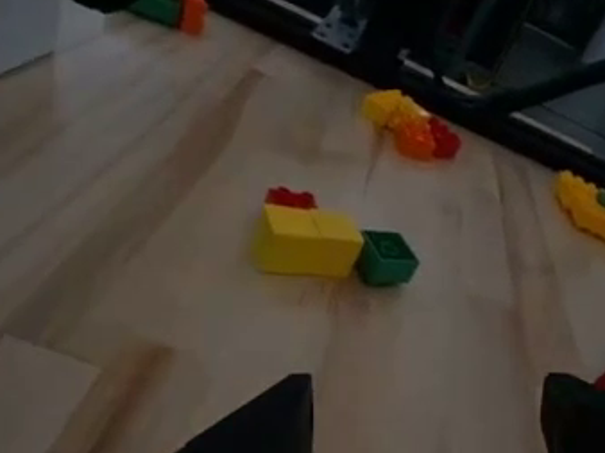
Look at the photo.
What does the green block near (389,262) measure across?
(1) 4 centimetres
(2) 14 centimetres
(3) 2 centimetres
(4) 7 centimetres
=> 1
